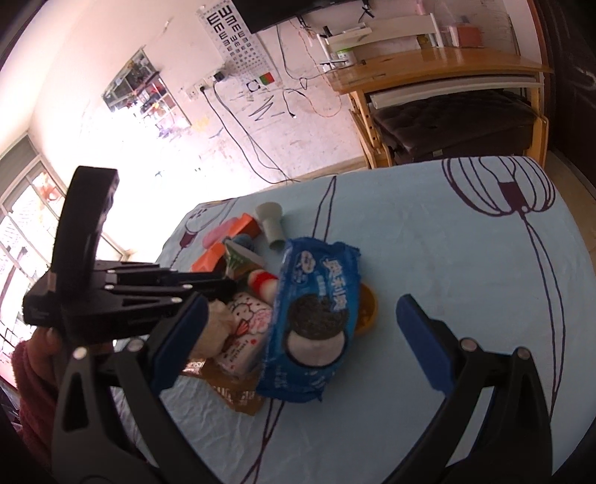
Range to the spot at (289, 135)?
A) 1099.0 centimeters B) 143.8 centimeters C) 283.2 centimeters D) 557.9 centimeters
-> B) 143.8 centimeters
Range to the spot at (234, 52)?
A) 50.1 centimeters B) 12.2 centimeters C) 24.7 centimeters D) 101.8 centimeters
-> D) 101.8 centimeters
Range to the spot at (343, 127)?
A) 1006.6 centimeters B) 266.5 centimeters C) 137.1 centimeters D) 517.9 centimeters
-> C) 137.1 centimeters
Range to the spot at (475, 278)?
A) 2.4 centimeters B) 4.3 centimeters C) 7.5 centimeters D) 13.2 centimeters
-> D) 13.2 centimeters
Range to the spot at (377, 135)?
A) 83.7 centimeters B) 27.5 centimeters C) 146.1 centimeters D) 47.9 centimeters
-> A) 83.7 centimeters
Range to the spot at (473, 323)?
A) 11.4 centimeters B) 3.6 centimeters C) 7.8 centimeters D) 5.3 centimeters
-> A) 11.4 centimeters
